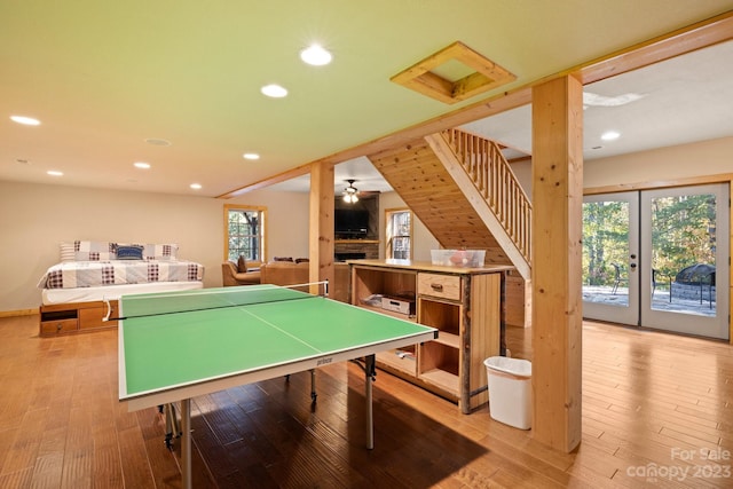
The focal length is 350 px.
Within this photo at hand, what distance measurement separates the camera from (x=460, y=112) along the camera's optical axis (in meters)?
2.61

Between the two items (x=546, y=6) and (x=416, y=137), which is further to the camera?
(x=416, y=137)

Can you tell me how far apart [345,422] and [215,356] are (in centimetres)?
133

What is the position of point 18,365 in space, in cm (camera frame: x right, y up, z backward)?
(-346, -121, -346)

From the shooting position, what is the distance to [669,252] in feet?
15.7

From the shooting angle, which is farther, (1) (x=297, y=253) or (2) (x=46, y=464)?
(1) (x=297, y=253)

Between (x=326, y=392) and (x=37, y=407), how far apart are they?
2148 mm

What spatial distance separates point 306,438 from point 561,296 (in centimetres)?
177

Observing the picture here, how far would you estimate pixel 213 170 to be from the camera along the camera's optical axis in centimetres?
486

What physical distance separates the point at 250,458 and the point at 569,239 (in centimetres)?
221

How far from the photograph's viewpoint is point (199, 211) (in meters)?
7.88

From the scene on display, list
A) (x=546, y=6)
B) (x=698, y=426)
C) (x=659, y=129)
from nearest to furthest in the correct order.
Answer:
(x=546, y=6) < (x=698, y=426) < (x=659, y=129)

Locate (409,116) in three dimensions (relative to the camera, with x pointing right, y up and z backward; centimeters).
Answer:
(34, 102, -276)

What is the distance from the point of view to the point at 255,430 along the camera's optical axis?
2.30 metres

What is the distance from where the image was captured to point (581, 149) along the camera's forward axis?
2.10 m

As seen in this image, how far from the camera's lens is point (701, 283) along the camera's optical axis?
4543 mm

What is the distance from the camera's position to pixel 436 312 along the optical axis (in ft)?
10.1

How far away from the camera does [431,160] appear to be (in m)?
3.78

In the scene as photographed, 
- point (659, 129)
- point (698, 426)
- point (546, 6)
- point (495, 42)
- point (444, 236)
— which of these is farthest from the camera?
point (444, 236)

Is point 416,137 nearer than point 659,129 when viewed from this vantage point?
Yes

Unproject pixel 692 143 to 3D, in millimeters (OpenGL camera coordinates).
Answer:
(4227, 1307, -4512)

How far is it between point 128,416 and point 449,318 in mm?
2604

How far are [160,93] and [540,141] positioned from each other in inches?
96.0
